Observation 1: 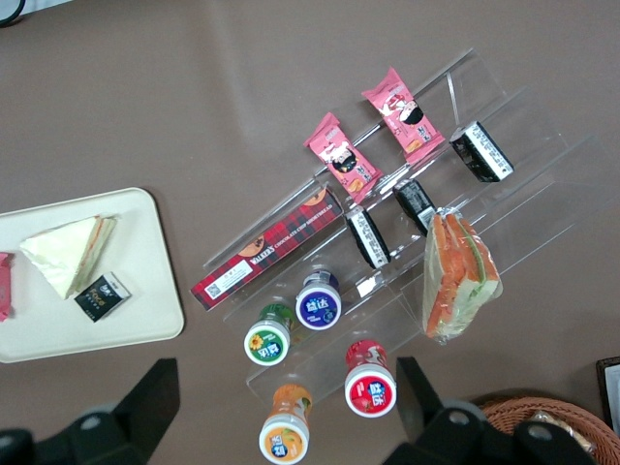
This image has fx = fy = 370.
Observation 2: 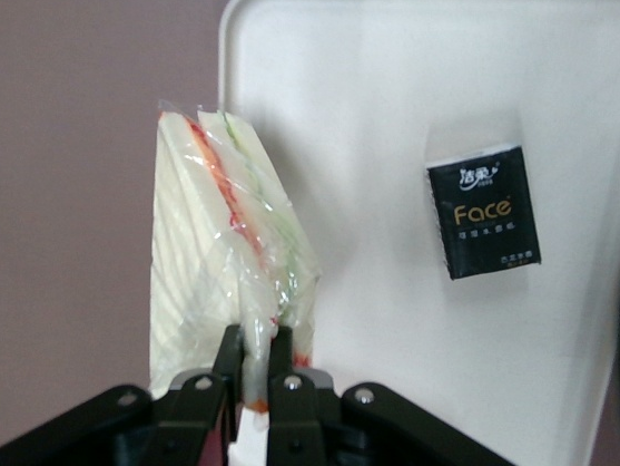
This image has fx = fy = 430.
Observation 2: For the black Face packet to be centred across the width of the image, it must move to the left.
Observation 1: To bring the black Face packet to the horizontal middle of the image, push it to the right.
